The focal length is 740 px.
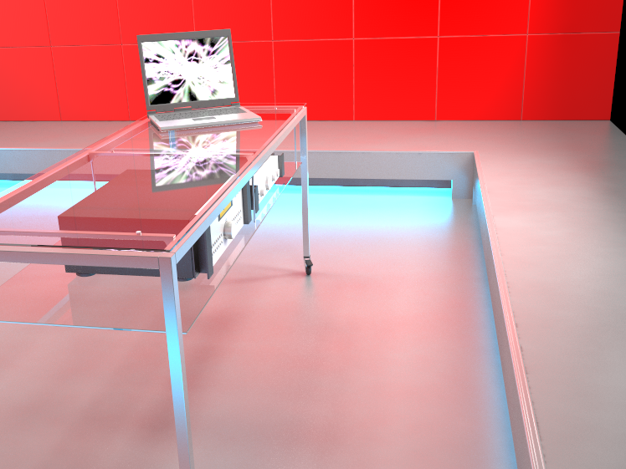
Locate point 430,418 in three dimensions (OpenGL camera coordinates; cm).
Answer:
(32, -50, -205)

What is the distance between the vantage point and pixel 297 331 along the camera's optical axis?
2539 millimetres

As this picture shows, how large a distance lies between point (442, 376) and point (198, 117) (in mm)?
1150

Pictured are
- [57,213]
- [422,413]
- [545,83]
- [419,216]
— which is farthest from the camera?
[545,83]

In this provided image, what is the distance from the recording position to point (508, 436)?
6.45 ft

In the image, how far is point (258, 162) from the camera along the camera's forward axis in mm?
2044

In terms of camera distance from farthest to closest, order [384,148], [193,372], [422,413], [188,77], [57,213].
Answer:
[384,148]
[188,77]
[193,372]
[422,413]
[57,213]

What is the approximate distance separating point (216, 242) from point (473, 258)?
5.24ft

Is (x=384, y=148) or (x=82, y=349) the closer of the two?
(x=82, y=349)

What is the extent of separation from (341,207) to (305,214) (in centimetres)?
92

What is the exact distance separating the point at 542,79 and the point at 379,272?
6.78 ft

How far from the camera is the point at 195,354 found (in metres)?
2.40

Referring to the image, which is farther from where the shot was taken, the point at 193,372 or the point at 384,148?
the point at 384,148

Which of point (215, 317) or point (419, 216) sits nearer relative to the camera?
point (215, 317)

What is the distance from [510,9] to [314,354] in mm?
2790

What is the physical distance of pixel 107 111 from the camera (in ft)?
16.1

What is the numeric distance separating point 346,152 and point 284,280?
119 centimetres

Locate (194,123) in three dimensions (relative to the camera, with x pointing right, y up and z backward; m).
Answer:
(-0.38, 0.36, -2.39)

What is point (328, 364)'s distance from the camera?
233cm

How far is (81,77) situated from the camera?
485cm

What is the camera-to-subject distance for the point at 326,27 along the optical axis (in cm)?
450

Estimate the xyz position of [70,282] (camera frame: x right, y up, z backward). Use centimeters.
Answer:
(-58, -12, -176)

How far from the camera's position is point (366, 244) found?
3.31 metres
